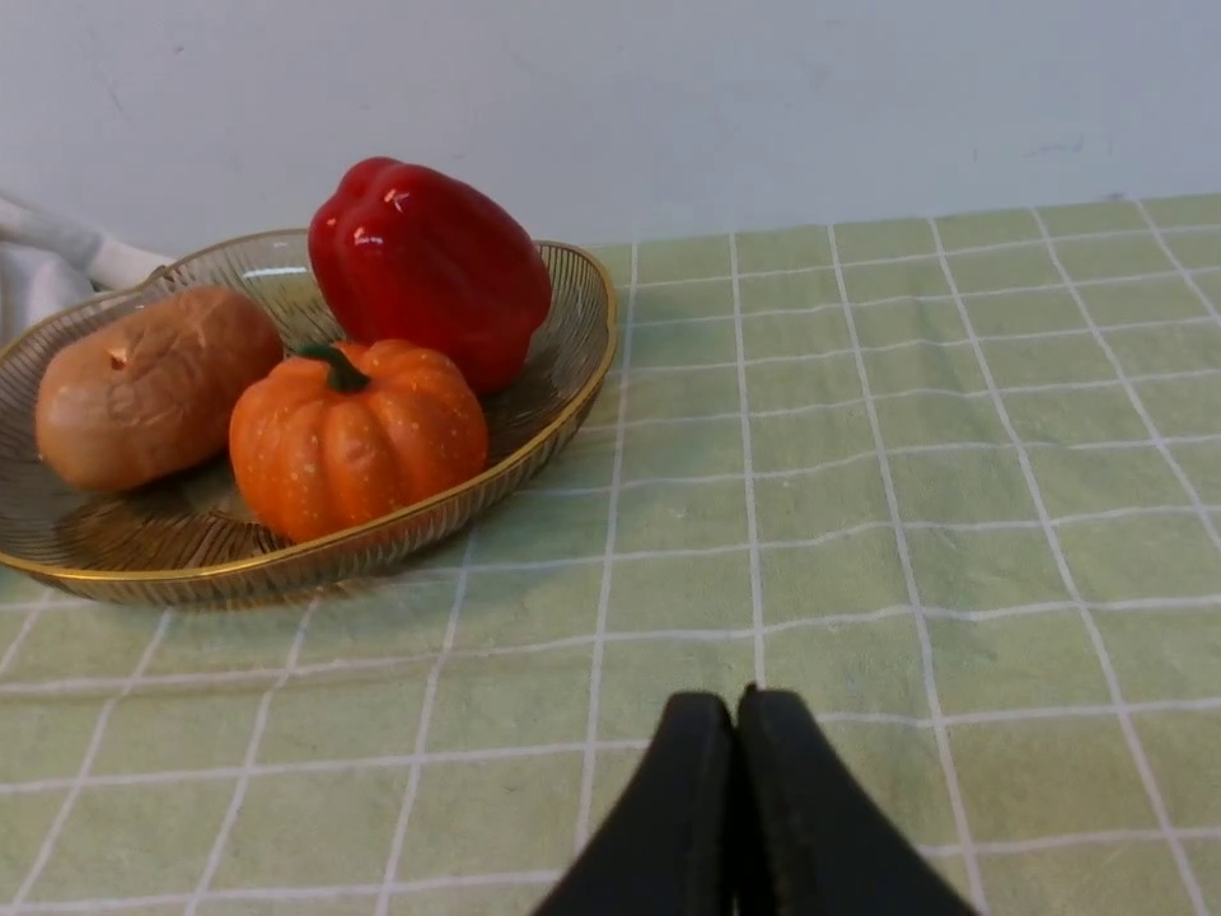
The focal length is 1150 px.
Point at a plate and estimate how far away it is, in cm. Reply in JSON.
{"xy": [160, 545], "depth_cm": 39.4}
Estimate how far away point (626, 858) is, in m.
0.08
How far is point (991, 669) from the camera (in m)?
0.32
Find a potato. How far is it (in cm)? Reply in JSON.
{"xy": [144, 383], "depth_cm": 39.1}
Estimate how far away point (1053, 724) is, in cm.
29.8
